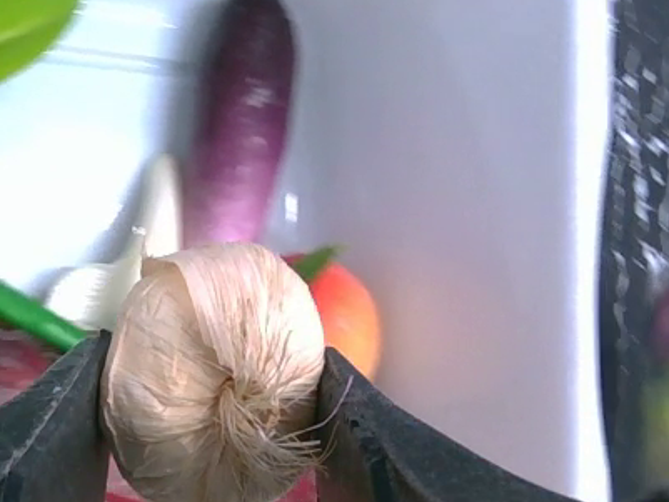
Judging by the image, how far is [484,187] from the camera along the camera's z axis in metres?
0.279

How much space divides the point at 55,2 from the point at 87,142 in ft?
0.210

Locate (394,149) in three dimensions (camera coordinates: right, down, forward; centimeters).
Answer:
(2.4, -4.3, 31.7)

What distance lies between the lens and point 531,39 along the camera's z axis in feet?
0.860

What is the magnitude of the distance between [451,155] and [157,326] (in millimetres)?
195

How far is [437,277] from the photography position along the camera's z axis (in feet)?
0.978

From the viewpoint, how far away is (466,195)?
0.286 meters

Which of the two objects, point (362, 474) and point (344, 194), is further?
point (344, 194)

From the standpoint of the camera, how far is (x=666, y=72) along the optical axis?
1.761ft

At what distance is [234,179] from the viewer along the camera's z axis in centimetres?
29.1

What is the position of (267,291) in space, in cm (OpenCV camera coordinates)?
(-1.2, 0.7, 12.3)

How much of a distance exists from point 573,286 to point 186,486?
17.1cm

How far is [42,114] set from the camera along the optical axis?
283 millimetres

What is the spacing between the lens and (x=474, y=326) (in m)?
0.284

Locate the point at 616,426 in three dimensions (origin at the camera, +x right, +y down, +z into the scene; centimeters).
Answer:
(18.1, 11.5, 50.1)

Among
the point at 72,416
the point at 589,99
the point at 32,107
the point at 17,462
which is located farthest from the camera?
the point at 32,107

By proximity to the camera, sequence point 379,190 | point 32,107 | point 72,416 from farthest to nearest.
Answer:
point 379,190 → point 32,107 → point 72,416

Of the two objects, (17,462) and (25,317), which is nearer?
(17,462)

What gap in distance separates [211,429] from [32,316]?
0.165 metres

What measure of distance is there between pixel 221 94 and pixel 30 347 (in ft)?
0.437

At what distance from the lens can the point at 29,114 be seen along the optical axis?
28.0 cm

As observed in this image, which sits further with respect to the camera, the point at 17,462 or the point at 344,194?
the point at 344,194

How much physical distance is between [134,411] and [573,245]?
0.584ft
